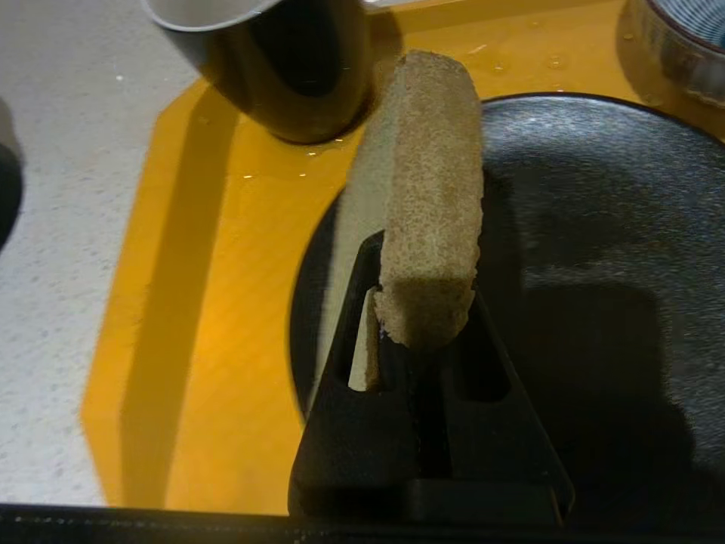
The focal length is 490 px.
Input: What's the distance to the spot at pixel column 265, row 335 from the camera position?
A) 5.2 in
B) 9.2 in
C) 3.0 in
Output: B) 9.2 in
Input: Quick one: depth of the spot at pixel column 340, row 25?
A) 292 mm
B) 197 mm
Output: B) 197 mm
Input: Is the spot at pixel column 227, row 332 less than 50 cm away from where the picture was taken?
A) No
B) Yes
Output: B) Yes
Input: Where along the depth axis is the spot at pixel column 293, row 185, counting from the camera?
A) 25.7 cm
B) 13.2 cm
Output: A) 25.7 cm
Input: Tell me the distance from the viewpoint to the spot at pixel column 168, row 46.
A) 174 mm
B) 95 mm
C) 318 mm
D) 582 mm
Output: C) 318 mm
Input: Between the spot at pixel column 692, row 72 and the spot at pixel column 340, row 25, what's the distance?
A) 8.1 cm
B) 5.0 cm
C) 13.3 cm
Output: C) 13.3 cm
